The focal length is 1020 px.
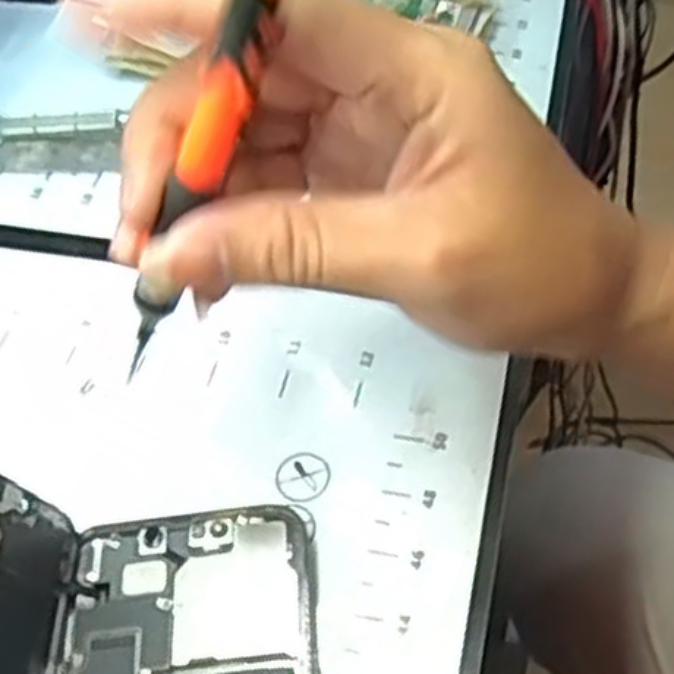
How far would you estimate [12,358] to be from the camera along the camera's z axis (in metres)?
0.36

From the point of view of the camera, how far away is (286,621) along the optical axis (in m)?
0.29

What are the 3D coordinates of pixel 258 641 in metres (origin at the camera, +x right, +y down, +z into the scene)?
(-0.021, 0.083, 0.288)

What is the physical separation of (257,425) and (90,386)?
5.9 centimetres

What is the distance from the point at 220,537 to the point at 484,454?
0.277 ft

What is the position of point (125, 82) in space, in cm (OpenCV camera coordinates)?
(-8.8, -10.7, 43.0)

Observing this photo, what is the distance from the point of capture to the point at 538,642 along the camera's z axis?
627 millimetres

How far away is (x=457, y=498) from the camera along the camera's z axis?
0.32 metres

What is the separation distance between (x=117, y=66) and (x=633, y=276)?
0.26 metres

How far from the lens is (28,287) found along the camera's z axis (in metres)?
0.38

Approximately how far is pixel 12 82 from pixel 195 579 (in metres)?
0.25

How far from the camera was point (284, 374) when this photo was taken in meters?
0.34

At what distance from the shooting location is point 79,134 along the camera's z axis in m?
0.42

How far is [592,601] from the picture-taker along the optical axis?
592mm

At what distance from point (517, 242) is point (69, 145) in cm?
24.4

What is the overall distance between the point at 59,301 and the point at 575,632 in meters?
0.38

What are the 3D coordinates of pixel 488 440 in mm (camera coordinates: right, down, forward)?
(49, 32, 323)

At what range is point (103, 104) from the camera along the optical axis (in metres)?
0.43
